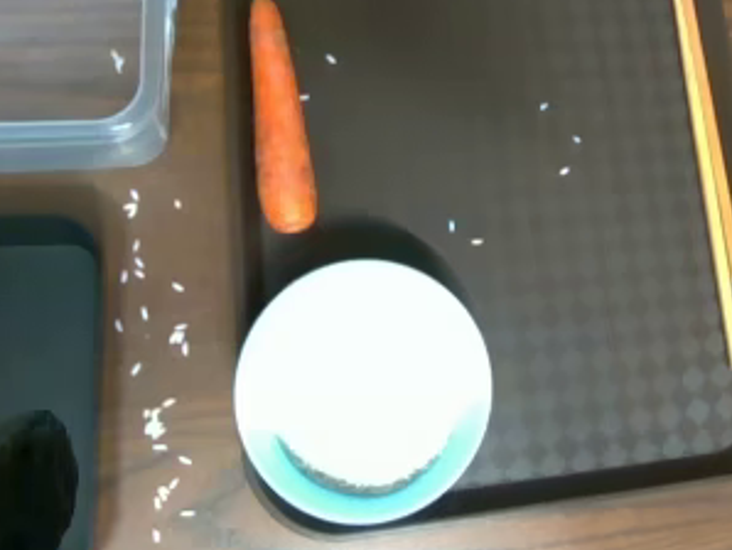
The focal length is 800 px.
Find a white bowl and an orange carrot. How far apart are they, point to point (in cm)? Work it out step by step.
White bowl: at (367, 335), depth ≈ 40.3 cm
Orange carrot: at (286, 178), depth ≈ 40.7 cm
Difference in the image plane ≈ 9.0 cm
Depth difference = 40.7 - 40.3 = 0.4 cm
Straight-line distance = √(difference in the image plane² + depth difference²) = √(9.0² + 0.4²) = 9.0 cm
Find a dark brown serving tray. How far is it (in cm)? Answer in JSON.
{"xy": [499, 123], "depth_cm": 46.5}
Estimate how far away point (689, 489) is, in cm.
43.2
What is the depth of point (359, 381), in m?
0.40
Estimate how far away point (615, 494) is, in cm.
42.2
